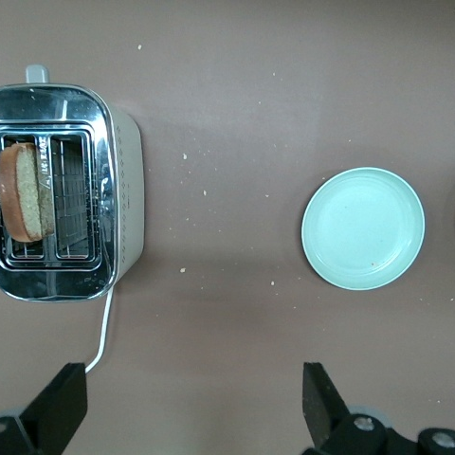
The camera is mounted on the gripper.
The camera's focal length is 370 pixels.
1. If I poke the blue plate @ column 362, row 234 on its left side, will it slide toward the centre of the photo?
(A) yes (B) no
(B)
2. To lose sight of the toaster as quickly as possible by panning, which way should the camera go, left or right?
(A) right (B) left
(A)
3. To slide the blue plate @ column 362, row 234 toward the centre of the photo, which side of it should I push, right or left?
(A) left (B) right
(B)
